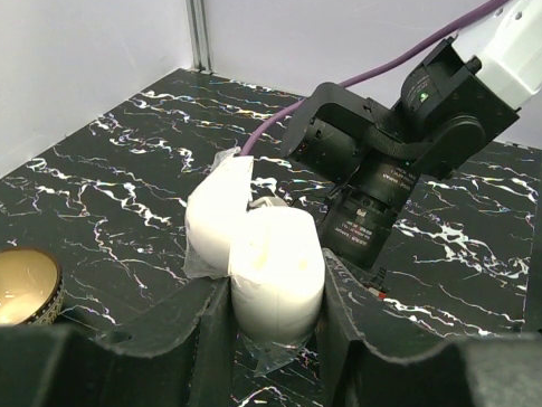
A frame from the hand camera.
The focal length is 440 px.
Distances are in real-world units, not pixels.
Going straight from point x=217, y=112 to point x=222, y=5 covers 248 millimeters.
Going straight from point x=500, y=11 to point x=191, y=36 covers 741 millimeters.
Going straight from point x=177, y=158 to point x=117, y=286 covers 247 millimeters.
For point x=58, y=272 versus point x=500, y=11, closer to the camera is point x=500, y=11.
From the viewpoint of this photo, point x=177, y=158 is 673 millimeters away.
Depth-wise, point x=217, y=112 exceeds point x=117, y=286 by 287 millimeters.
Point x=222, y=5 is at a depth of 863 millimeters.
